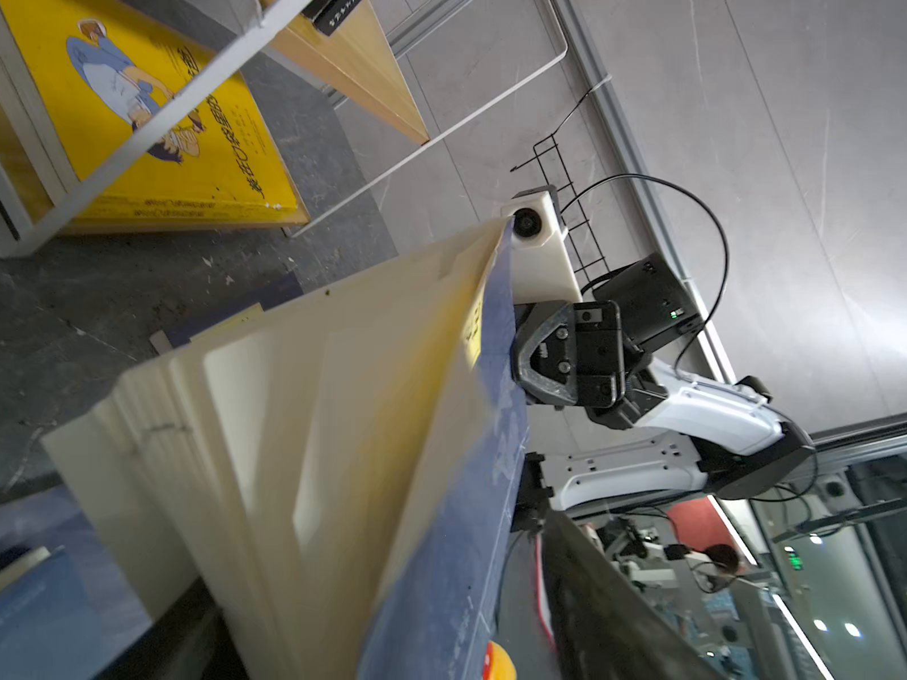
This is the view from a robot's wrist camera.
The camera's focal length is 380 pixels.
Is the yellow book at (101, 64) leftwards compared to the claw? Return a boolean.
True
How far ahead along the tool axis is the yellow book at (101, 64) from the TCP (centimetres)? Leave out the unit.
23.4
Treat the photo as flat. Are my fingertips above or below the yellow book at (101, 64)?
Below
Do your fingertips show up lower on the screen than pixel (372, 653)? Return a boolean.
False
